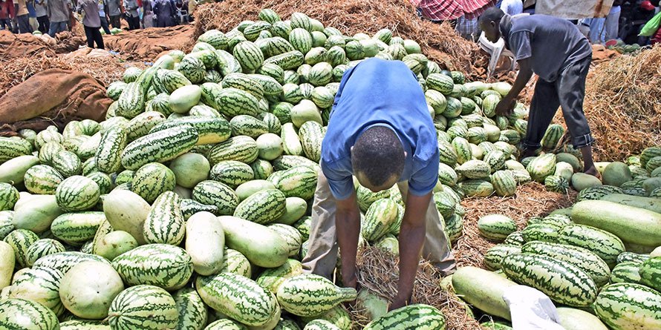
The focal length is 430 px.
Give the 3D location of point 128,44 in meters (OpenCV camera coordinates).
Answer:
(-5.37, -3.22, 11.34)

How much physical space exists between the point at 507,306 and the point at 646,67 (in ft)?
19.2

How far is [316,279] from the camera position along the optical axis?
2588 mm

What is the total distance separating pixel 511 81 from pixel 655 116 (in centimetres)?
210

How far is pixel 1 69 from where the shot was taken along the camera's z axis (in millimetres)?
5090

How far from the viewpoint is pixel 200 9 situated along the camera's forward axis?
7.69 metres

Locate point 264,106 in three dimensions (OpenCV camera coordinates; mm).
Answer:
(-696, -621, 4516)

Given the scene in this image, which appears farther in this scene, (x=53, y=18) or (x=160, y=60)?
(x=53, y=18)

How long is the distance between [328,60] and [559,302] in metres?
3.90

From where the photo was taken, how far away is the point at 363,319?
2.68 meters

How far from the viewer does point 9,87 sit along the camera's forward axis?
485 cm

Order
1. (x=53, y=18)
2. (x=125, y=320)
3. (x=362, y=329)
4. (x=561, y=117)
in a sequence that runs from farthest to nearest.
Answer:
(x=53, y=18) > (x=561, y=117) > (x=362, y=329) > (x=125, y=320)

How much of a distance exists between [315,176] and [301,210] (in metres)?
0.33

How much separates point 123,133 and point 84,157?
0.55 metres

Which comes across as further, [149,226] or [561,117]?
[561,117]

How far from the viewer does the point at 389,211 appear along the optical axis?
11.0ft

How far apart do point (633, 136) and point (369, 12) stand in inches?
171

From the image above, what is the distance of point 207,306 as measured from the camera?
2.53 meters

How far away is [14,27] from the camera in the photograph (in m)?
16.2

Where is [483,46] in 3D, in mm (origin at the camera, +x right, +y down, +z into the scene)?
(2740, -2123, 7617)

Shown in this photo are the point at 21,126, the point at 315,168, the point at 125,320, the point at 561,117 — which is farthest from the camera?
the point at 561,117

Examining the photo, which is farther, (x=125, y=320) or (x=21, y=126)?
(x=21, y=126)

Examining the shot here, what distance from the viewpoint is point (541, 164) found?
5.16 m
